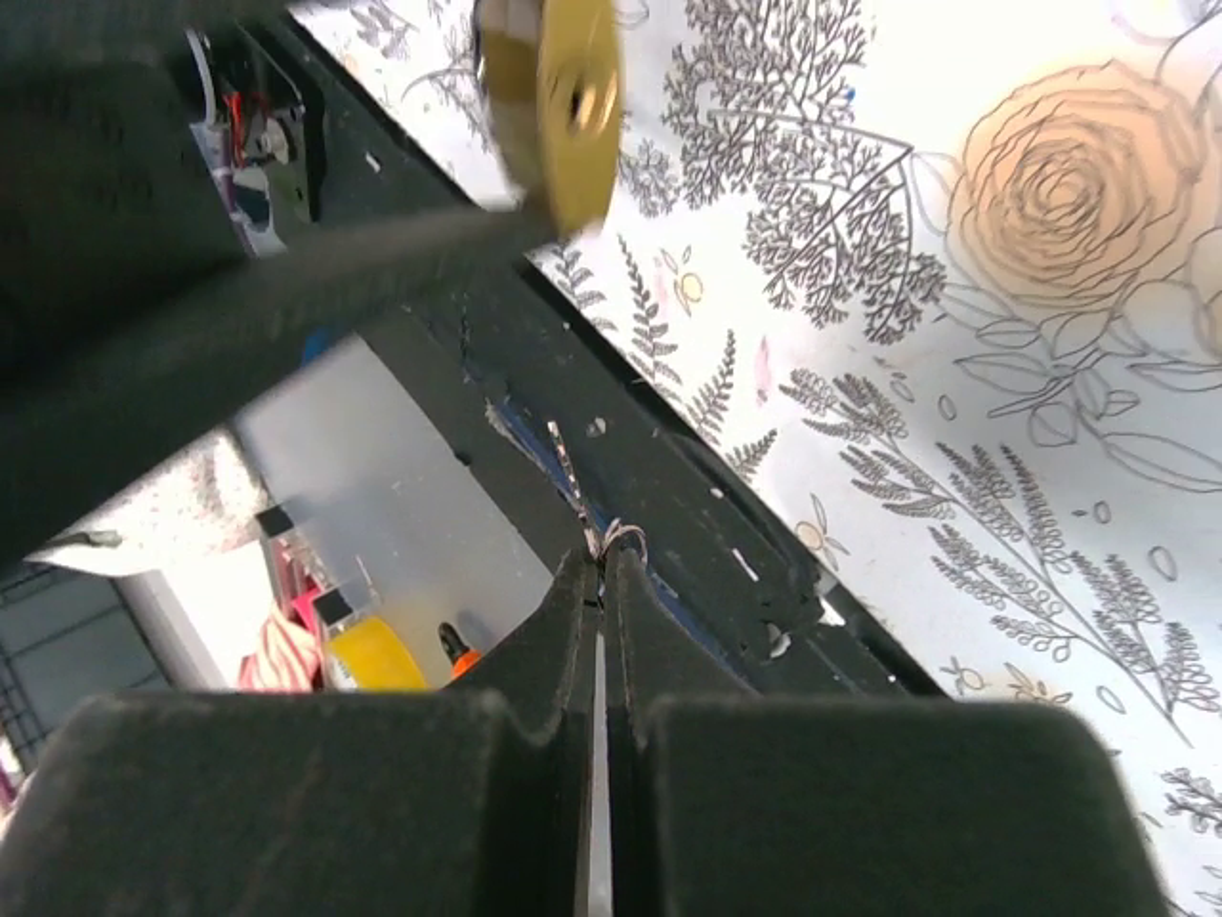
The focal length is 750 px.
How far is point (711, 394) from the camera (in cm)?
20.8
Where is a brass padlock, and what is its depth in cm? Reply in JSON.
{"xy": [545, 52], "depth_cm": 10.1}
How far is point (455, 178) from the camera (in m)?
0.256
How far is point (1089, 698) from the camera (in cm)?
16.0
